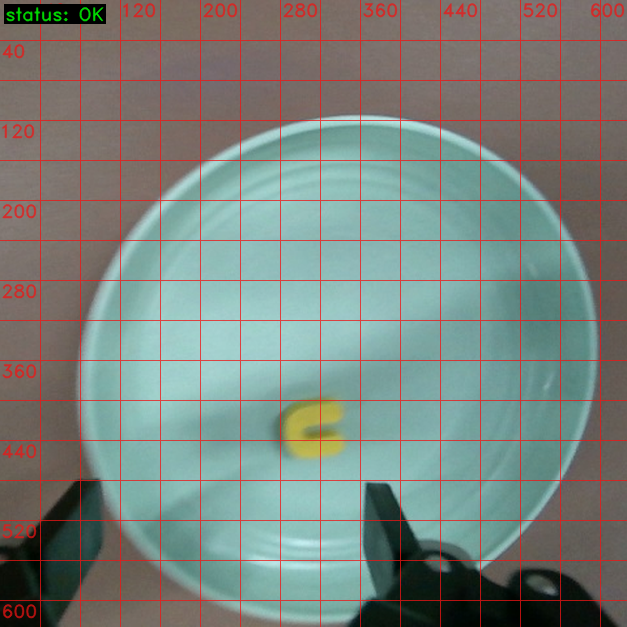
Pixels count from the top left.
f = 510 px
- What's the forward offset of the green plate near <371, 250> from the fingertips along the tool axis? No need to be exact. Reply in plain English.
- 4 cm more.
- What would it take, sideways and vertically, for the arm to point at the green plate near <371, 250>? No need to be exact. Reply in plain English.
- Slide 5 cm to the right and 8 cm up.
